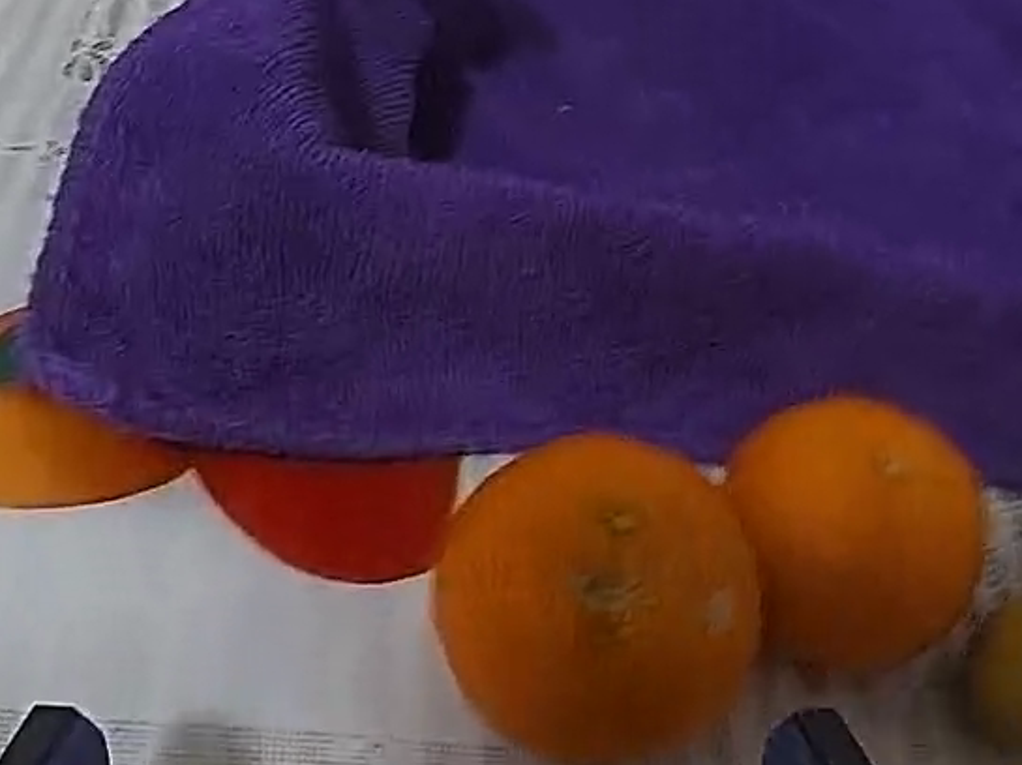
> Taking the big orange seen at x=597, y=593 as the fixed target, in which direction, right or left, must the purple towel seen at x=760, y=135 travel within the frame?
left
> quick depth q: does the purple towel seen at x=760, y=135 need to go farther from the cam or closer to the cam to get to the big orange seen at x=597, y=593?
closer
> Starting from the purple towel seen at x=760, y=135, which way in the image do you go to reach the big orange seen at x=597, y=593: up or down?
down
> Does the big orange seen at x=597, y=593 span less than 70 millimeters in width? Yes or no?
yes
